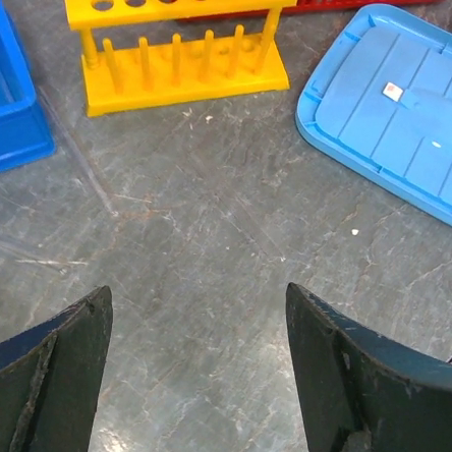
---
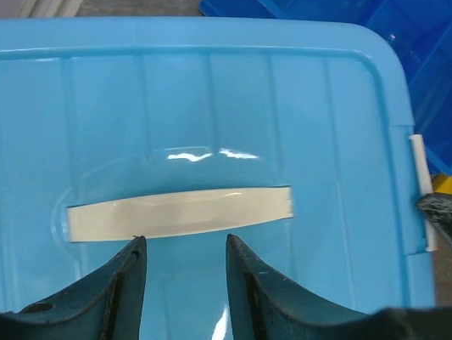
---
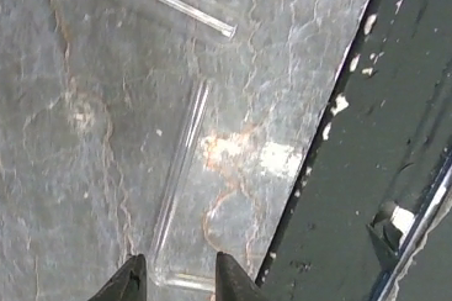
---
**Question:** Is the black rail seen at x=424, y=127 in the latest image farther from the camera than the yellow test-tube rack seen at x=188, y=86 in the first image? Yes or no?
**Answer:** no

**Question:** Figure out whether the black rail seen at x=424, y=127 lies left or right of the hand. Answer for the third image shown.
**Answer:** right

